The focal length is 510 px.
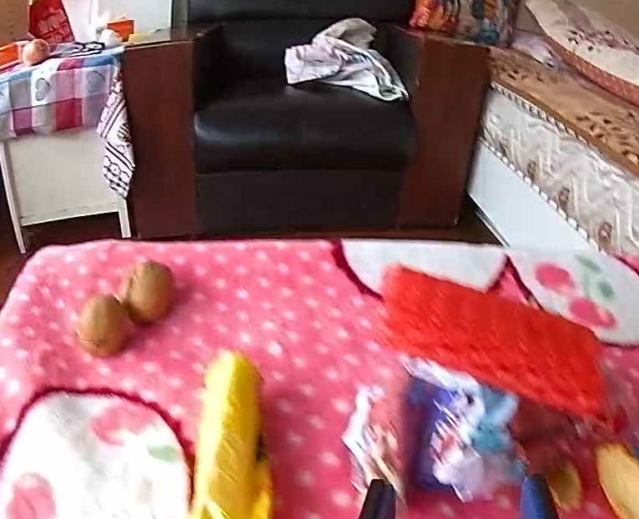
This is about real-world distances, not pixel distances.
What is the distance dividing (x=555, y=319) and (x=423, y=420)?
0.231 feet

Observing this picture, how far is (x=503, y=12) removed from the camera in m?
1.528

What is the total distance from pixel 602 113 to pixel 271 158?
2.479 ft

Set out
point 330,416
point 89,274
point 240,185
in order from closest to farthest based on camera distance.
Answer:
point 330,416, point 89,274, point 240,185

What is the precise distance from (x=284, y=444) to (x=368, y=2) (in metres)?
1.604

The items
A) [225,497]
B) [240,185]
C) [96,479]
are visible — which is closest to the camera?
[225,497]

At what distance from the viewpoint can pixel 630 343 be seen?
0.287 metres

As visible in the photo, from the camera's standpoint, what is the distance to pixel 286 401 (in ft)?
0.812

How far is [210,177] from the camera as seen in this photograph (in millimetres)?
1269

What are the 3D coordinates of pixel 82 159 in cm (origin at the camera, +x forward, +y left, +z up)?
(125.9, 64.4, 28.5)

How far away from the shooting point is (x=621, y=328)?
29.9 cm

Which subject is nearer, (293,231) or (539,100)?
(539,100)

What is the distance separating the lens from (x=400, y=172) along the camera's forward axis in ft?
4.327

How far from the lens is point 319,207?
134.1 centimetres

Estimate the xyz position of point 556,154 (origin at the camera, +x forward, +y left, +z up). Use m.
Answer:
(0.956, -0.465, 0.229)

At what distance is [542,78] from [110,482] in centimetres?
126.9

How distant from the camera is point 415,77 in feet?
4.014

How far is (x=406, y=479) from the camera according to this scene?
18.7 cm

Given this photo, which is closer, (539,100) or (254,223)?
(539,100)

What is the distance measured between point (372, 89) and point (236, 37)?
524mm

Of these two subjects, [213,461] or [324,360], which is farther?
[324,360]

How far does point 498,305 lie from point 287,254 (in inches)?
7.08

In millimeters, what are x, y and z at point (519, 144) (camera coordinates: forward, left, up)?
(1112, -445, 280)
